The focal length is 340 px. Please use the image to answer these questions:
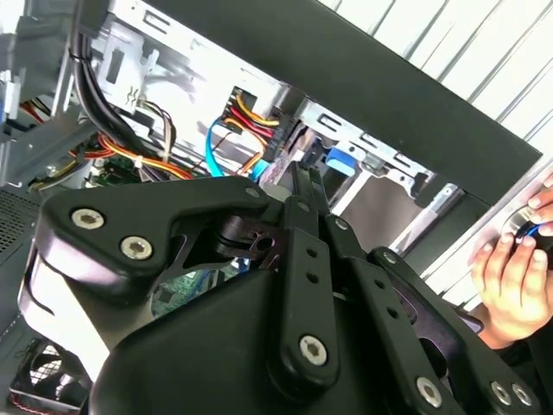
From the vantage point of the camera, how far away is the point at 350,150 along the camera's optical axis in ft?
0.615

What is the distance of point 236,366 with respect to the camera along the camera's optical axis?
0.206ft

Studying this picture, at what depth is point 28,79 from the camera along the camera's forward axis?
262mm

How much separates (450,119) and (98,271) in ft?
0.531

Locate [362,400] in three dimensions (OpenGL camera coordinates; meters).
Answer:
(0.017, -0.039, -0.068)

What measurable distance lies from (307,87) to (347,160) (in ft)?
0.166

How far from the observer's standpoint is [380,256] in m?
0.120

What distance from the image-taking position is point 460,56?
0.309m

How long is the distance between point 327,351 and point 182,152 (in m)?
0.322

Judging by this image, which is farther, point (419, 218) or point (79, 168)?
point (79, 168)

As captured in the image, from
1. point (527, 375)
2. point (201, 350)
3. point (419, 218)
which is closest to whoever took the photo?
point (201, 350)

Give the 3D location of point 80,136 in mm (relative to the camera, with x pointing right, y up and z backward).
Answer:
(-160, 57, -278)

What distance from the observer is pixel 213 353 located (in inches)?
2.49

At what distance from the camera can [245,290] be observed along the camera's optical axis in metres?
0.081

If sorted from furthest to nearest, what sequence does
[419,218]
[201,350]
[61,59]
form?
1. [61,59]
2. [419,218]
3. [201,350]

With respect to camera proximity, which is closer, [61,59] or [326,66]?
[326,66]

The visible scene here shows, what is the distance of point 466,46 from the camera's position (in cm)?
30.4

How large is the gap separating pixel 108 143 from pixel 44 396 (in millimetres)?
259

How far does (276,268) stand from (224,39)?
0.104m

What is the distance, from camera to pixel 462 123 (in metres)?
0.163

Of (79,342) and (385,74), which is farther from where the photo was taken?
(385,74)

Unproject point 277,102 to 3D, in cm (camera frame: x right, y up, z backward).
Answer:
(0.1, 5.0, -16.6)

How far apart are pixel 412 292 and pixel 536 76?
1.067ft
